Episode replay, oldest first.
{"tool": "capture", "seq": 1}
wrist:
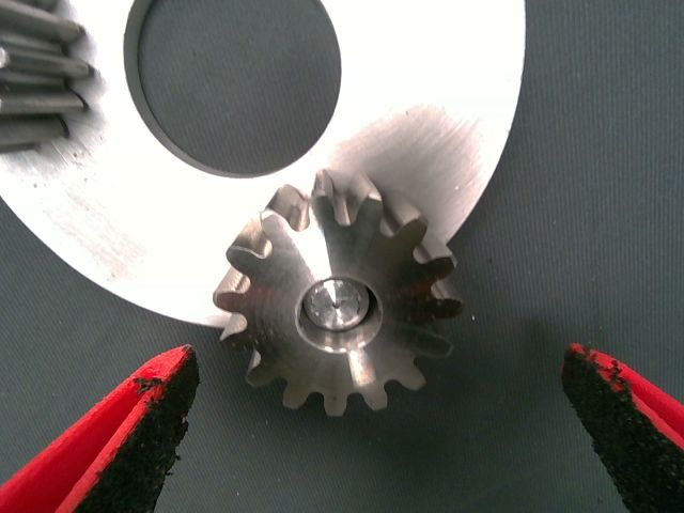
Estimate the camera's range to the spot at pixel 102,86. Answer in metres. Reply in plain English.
0.096 meters or so.
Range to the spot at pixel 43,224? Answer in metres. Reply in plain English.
The camera is 0.107 meters from the spot at pixel 43,224.
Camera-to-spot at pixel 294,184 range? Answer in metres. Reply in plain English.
Estimated at 0.106 meters.
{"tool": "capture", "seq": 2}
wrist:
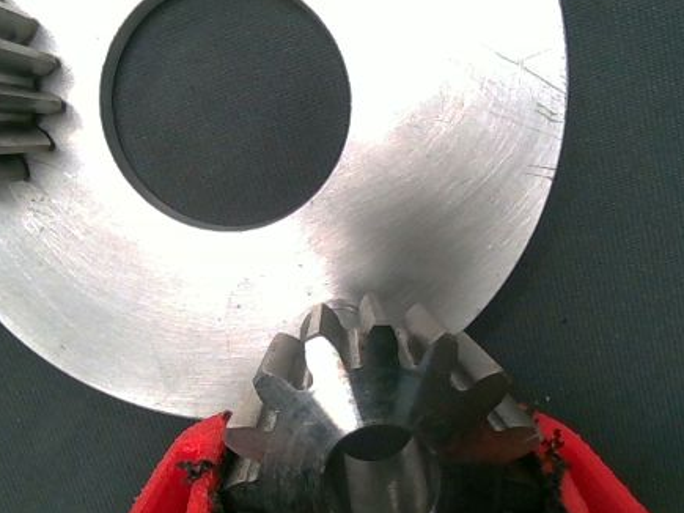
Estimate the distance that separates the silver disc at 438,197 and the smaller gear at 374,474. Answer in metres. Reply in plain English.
Approximately 0.062 meters.
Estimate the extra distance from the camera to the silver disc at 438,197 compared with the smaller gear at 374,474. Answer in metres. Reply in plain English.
I'd say 0.042 meters.
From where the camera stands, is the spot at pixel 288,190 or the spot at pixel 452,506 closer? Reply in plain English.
The closer one is the spot at pixel 452,506.
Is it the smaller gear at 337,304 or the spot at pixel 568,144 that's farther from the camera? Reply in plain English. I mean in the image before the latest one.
I think the spot at pixel 568,144.
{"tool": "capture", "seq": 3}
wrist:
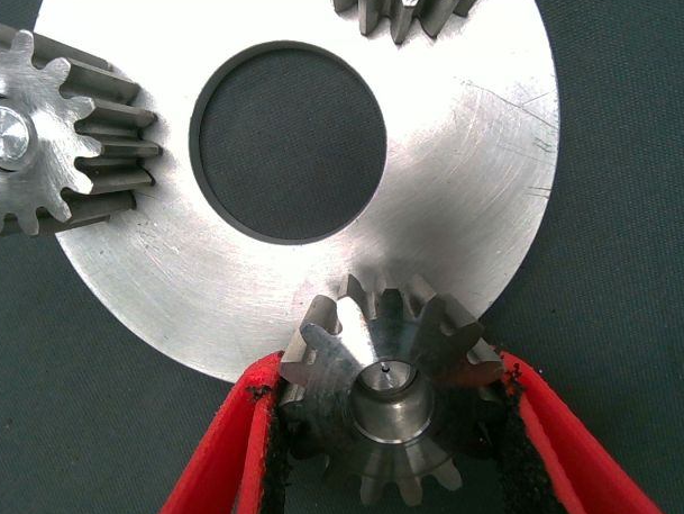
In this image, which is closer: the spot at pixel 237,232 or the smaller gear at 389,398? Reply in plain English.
Looks like the smaller gear at 389,398.
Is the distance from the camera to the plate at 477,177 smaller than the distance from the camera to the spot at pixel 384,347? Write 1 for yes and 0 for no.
0
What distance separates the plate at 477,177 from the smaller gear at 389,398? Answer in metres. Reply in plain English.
Close to 0.060 meters.
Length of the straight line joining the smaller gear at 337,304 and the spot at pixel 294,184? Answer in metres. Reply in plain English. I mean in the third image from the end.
~0.035 meters
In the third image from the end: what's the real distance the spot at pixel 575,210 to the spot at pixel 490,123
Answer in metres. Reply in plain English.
About 0.041 meters.
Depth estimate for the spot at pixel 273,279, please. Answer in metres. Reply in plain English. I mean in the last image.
Approximately 0.118 meters.
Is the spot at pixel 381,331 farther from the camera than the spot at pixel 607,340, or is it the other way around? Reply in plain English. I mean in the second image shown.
That's the spot at pixel 607,340.
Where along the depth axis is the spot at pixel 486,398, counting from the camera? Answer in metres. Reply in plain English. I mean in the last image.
Somewhere near 0.077 meters.
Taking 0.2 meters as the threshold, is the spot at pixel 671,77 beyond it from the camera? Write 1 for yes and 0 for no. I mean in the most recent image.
0
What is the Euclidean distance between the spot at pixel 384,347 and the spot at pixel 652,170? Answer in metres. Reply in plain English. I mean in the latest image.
About 0.097 meters apart.
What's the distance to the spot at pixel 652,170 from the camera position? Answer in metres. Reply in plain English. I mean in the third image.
Looks like 0.115 meters.
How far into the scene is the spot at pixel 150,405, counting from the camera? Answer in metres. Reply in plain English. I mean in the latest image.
Approximately 0.137 meters.
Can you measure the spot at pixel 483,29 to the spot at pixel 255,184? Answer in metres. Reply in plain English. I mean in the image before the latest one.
It comes to 0.056 meters.
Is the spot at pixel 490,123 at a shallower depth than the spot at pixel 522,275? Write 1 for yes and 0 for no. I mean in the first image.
1
